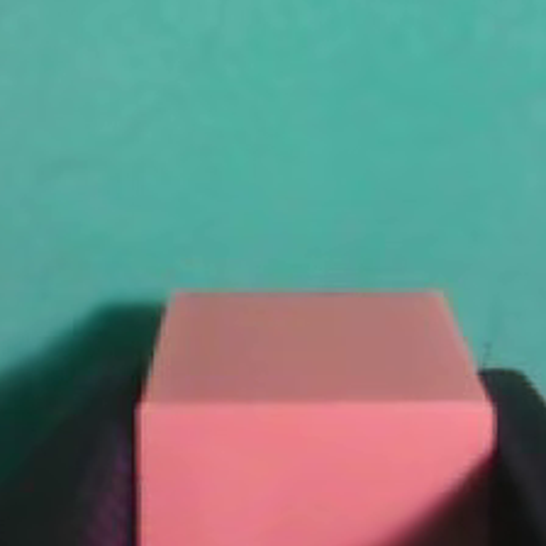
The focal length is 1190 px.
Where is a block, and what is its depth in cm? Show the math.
Location: (315, 427)
Edges: (140, 509), (483, 509)
Apparent size = 483 − 140 = 343 px
Actual size ≈ 2.9 cm
Distance from the camera = focal length × actual size / apparent size = 1190 × 2.9 / 343 = 10.1 cm
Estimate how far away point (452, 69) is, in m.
0.142
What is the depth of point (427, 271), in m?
0.146
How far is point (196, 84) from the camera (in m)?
0.142
